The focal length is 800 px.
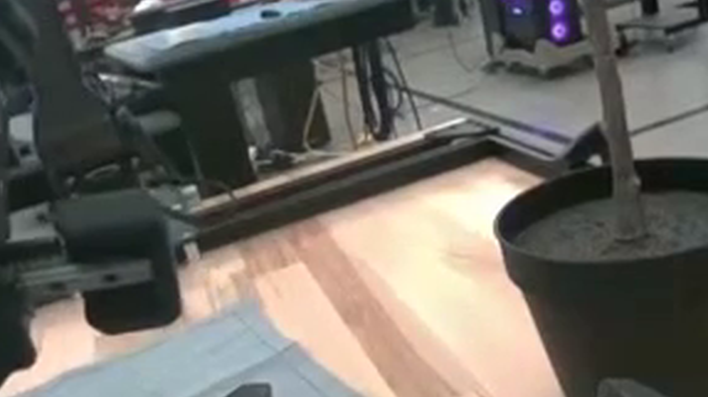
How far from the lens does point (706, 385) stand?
0.343 m

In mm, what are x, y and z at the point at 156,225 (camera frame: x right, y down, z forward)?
(-71, 10, 291)

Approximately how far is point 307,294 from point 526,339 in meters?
0.196

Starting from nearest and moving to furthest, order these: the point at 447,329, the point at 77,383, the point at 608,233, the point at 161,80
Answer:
1. the point at 608,233
2. the point at 447,329
3. the point at 77,383
4. the point at 161,80

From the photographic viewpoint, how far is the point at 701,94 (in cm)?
367.2

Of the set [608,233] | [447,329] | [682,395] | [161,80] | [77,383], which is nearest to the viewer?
[682,395]

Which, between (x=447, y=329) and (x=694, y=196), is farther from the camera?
(x=447, y=329)

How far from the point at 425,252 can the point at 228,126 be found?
0.613m

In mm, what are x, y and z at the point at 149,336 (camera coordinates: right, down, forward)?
(-153, 104, 594)

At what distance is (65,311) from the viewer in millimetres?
692

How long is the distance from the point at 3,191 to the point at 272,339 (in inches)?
10.79

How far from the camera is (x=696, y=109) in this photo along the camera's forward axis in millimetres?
3506

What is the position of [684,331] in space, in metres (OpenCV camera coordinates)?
(0.137, 0.055, 0.327)

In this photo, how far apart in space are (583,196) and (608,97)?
0.083m

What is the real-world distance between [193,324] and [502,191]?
29.4 centimetres

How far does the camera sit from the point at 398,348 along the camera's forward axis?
1.607 feet

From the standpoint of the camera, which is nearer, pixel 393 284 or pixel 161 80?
pixel 393 284

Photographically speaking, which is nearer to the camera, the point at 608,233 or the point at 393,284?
the point at 608,233

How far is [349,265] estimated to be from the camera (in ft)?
2.083

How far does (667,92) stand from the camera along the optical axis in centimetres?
384.4

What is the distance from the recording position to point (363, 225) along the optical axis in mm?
715

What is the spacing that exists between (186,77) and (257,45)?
0.375 feet

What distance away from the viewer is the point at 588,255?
1.167 ft
